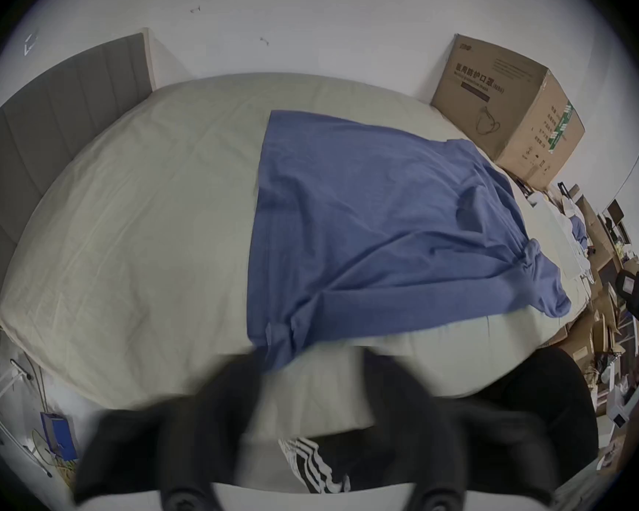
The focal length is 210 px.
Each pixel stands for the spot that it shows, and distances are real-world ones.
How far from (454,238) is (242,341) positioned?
278 mm

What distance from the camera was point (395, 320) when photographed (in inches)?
6.99

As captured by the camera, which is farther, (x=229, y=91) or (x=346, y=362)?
(x=229, y=91)

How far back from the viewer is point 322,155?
319 millimetres

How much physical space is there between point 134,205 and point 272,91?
55.5 cm

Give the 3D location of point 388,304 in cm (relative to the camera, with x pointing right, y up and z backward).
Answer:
(6.3, -4.5, -18.1)

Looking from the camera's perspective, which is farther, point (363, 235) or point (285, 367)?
point (363, 235)

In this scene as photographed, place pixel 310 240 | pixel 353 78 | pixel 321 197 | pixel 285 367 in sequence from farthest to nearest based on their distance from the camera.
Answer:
1. pixel 353 78
2. pixel 321 197
3. pixel 310 240
4. pixel 285 367

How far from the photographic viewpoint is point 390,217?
0.258m

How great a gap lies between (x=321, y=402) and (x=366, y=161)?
0.349m

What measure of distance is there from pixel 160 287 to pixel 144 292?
0.020 meters

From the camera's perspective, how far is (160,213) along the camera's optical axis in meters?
0.214

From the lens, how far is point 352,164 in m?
0.318

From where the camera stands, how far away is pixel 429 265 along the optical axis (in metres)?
0.217

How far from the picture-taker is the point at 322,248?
0.688ft

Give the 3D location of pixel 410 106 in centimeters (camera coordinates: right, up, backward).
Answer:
(38.9, 63.0, -68.8)

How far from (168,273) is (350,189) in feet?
0.809

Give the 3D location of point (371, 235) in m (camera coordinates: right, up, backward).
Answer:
(0.058, 0.022, -0.229)

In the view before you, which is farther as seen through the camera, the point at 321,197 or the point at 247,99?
the point at 247,99

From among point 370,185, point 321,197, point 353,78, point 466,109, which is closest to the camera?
point 321,197

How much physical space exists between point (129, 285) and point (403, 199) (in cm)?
37.2

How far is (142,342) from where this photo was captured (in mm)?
136

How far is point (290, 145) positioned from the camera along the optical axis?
12.75 inches
